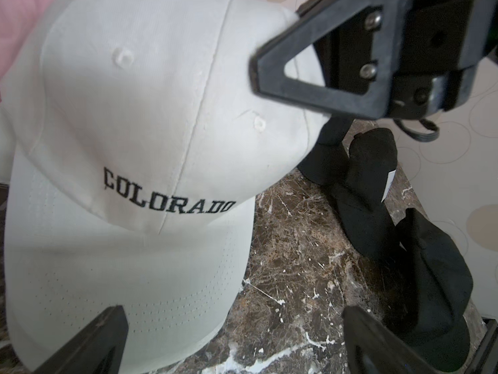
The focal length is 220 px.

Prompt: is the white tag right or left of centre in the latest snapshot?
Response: right

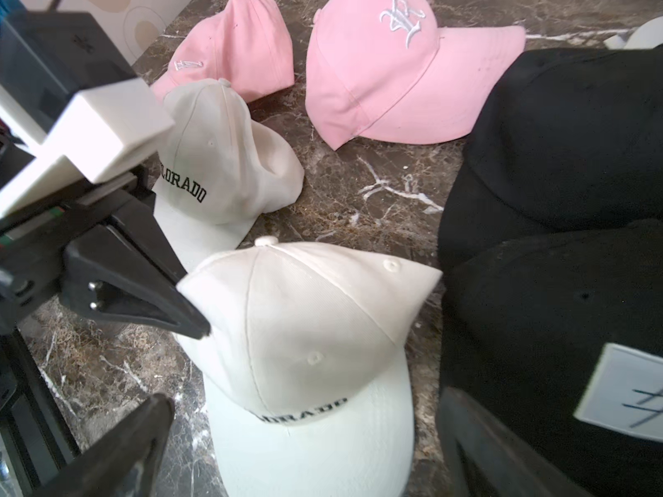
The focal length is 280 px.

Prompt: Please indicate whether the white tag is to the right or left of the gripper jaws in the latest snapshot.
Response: right

